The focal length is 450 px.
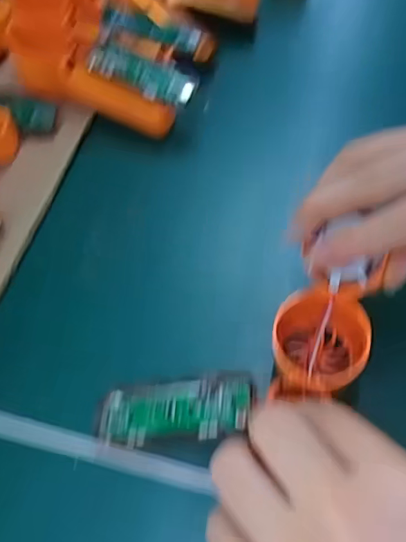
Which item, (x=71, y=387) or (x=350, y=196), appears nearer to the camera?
(x=350, y=196)

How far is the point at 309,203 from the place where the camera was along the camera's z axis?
0.200m

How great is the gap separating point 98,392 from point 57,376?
0.103 feet

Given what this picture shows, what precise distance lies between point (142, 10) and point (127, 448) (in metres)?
0.313

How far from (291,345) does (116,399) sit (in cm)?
9.8

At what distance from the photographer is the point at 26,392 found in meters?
0.293

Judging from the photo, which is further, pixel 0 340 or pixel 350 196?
pixel 0 340

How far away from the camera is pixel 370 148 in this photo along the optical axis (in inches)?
7.65

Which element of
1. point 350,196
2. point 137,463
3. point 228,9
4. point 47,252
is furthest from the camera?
point 228,9

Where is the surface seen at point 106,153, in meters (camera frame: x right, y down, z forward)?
(-0.070, -0.086, 0.333)

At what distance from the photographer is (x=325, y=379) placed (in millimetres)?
202

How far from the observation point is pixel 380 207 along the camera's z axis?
0.599 ft

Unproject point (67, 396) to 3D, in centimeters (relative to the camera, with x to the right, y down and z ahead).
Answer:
(-9.1, 8.4, 31.0)

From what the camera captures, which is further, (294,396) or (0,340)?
(0,340)

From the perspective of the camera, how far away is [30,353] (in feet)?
1.008

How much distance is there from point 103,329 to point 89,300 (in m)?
0.024

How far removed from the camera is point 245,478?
0.484ft

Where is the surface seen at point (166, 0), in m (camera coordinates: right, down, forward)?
(-0.029, -0.218, 0.362)

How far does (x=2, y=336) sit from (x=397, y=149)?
0.257 m

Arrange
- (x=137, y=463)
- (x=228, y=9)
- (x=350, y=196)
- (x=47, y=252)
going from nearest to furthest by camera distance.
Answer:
(x=350, y=196), (x=137, y=463), (x=47, y=252), (x=228, y=9)

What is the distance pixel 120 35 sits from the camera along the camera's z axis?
0.333 m

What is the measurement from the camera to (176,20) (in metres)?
0.349
